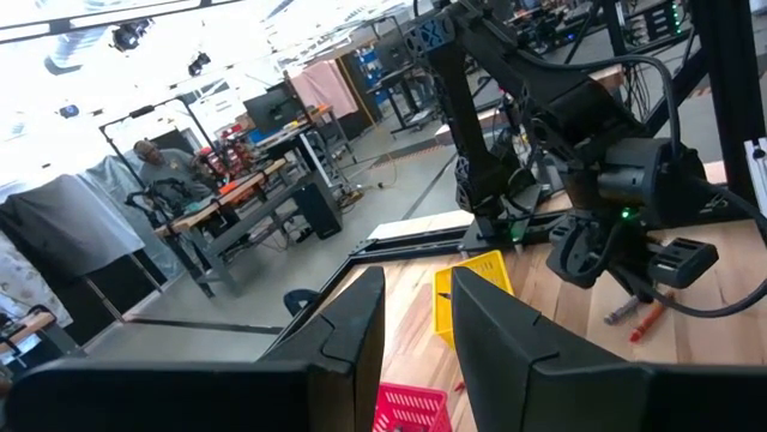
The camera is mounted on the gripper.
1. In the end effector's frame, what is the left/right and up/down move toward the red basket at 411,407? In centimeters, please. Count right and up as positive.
(1.9, -30.7)
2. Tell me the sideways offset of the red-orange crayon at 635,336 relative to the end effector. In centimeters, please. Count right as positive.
27.0
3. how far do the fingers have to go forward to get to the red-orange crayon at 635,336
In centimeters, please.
26.7
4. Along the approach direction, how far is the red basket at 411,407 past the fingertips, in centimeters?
25.6
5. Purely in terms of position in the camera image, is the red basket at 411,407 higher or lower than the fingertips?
lower
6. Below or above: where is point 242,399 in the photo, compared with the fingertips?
below
